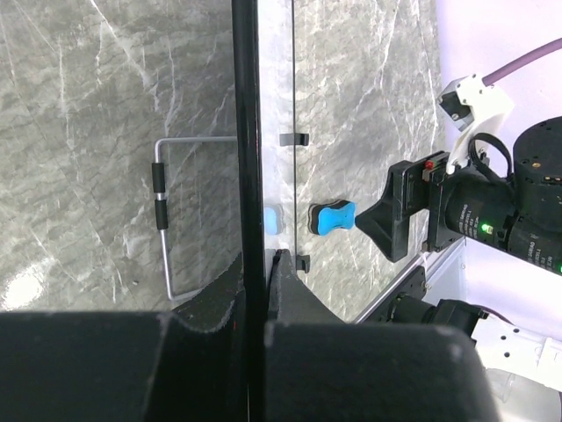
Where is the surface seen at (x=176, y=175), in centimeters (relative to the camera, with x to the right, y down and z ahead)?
(-9.5, -3.5, 31.6)

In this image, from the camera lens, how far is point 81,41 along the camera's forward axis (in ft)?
0.823

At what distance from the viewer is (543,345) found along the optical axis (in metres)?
0.417

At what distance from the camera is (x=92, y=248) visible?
27.9 cm

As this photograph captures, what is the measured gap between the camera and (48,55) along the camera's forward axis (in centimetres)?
24.0

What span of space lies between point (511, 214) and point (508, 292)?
2.042ft

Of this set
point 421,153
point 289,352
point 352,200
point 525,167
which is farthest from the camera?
point 421,153

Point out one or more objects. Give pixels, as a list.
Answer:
- board [248,132]

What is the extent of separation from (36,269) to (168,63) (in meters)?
0.196

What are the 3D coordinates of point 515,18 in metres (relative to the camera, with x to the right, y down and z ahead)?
(0.365, -0.300, 0.526)

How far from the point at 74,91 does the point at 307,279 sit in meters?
0.329

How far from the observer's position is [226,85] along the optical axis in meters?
0.334

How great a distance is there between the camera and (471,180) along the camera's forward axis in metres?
0.298

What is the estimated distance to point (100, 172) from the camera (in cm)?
27.3

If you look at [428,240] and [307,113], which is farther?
[307,113]

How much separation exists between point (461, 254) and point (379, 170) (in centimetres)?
39.5

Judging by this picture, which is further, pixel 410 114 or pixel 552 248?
pixel 410 114

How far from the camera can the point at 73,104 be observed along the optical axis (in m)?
0.254
